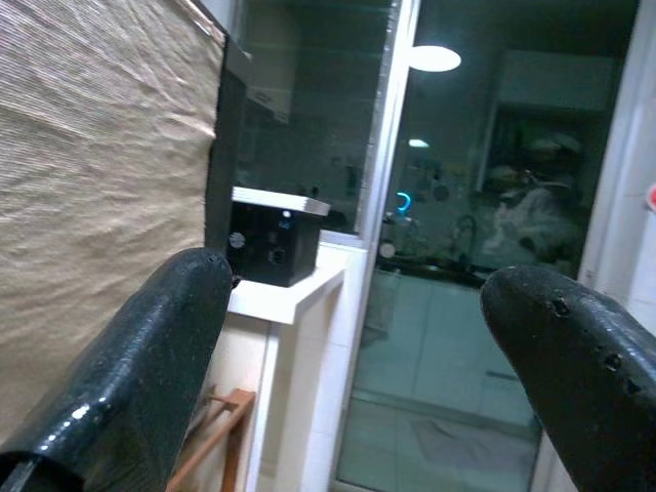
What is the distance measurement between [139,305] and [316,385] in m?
1.130

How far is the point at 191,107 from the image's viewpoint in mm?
395

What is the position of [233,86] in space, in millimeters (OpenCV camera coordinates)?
(-103, -174, 469)

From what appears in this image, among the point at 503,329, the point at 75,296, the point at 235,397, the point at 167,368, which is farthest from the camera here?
the point at 235,397

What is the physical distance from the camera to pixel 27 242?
246 mm

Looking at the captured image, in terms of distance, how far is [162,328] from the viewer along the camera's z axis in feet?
0.217

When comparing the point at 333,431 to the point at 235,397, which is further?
the point at 333,431

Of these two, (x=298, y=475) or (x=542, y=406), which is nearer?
(x=542, y=406)

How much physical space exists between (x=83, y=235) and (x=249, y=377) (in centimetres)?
46.1

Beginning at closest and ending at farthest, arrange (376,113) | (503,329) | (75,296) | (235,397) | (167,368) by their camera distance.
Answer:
1. (167,368)
2. (503,329)
3. (75,296)
4. (235,397)
5. (376,113)

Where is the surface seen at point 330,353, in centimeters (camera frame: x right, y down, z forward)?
(1.7, 30.4, 112.6)

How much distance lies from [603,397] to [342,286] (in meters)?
1.055

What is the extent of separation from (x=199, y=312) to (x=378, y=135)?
0.999 meters

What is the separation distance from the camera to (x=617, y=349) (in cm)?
6.3

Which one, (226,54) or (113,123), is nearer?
(113,123)

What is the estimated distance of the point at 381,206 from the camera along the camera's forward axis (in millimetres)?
1032

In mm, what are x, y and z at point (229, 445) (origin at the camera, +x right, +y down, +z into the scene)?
(-151, 326, 662)

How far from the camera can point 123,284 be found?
0.332 metres

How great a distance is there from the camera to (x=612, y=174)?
940 millimetres

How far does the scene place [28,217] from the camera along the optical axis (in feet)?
0.803

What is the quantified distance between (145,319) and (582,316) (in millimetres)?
72

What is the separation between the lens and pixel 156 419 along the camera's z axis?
6.5 cm
